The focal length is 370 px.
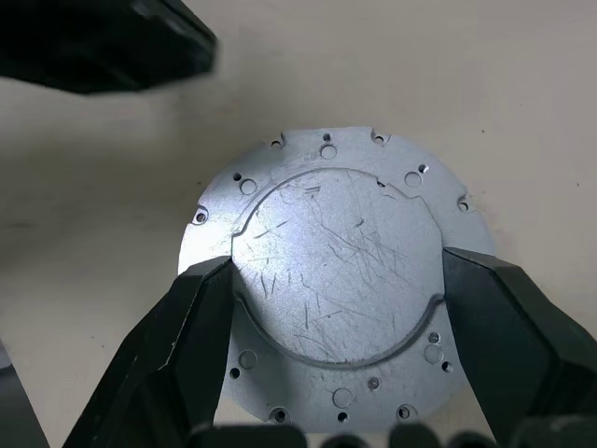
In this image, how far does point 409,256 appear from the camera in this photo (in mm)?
98

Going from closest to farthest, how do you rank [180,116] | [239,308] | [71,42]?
[71,42], [239,308], [180,116]

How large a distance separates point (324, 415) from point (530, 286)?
0.183ft

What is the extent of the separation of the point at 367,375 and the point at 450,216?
0.048m

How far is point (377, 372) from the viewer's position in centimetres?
9.2

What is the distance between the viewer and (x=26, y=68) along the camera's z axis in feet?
0.248

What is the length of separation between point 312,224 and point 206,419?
5.3 centimetres

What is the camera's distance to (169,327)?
65 millimetres

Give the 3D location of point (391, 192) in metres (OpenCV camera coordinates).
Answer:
(0.027, -0.009, 0.103)

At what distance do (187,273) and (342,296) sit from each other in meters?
0.040

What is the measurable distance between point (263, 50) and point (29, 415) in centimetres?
16.4

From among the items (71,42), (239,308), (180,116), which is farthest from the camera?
(180,116)

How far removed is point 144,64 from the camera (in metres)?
0.079

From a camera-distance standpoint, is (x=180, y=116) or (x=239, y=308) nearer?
(x=239, y=308)

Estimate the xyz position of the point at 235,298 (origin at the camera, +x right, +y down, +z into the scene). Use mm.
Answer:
(-15, 20, 98)

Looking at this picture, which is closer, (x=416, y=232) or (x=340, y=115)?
(x=416, y=232)

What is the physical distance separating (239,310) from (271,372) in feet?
0.059

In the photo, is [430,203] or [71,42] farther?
[430,203]

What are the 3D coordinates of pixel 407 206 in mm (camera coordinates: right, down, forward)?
(31, -5, 102)

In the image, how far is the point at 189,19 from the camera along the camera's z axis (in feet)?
0.269

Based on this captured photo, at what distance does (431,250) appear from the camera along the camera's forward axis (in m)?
0.098

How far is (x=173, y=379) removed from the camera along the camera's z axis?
6.0 cm

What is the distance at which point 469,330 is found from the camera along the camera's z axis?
3.30 inches
